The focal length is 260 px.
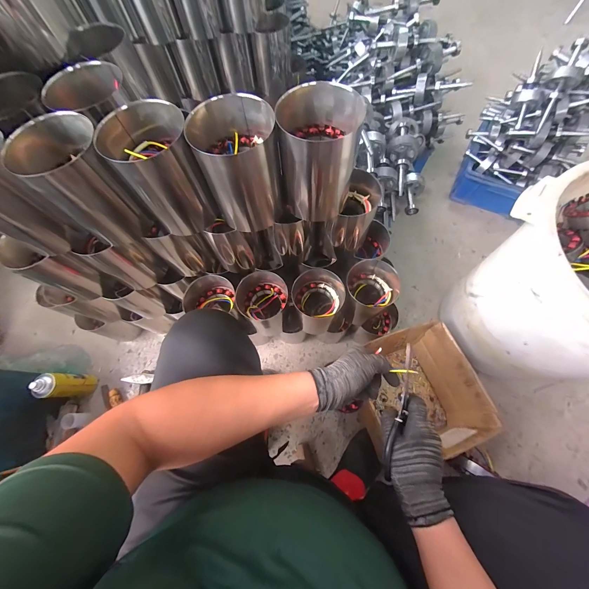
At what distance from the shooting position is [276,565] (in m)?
0.25

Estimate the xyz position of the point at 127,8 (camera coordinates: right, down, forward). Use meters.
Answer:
(-0.440, -0.753, 0.678)

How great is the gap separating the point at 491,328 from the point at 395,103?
718 millimetres

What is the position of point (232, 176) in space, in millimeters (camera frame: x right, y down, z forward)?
(-93, -178, 386)

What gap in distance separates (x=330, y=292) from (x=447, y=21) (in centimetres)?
181.9

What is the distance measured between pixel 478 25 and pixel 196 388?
2.27m

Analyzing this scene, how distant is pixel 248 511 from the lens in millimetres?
303

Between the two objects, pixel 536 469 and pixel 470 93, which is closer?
pixel 536 469

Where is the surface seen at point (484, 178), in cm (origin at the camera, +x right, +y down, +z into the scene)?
(68.7, -42.0, 93.2)

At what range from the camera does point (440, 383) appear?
29.18 inches

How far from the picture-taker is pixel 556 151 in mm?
807

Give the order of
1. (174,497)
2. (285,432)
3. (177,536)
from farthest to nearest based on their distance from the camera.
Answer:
1. (285,432)
2. (174,497)
3. (177,536)

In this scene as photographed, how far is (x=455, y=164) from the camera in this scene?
3.636ft

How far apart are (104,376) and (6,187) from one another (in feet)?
2.14

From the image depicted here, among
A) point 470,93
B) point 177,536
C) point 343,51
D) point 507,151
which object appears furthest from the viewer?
point 470,93

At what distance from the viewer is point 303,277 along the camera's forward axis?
706 mm

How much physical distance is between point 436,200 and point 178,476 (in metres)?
1.19

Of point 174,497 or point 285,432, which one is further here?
point 285,432

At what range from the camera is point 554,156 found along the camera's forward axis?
0.81 meters

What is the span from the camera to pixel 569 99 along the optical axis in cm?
76.0

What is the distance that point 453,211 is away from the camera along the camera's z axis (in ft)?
3.40

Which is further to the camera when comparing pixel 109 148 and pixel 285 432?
pixel 285 432

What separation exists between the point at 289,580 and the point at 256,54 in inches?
45.53
